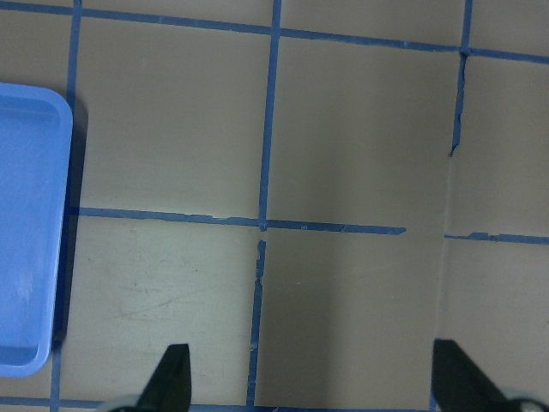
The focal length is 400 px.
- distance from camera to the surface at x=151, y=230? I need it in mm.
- The camera is 490 millimetres from the surface at x=151, y=230.
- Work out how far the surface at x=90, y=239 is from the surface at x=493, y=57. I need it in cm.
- They're about 56.0 centimetres apart.
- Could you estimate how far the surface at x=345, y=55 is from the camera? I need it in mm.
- Depth: 500 millimetres.
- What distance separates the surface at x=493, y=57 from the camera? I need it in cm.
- 51.5 centimetres.
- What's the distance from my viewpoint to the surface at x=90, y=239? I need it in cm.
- The depth is 48.4 centimetres.
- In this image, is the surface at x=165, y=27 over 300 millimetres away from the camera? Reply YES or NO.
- YES
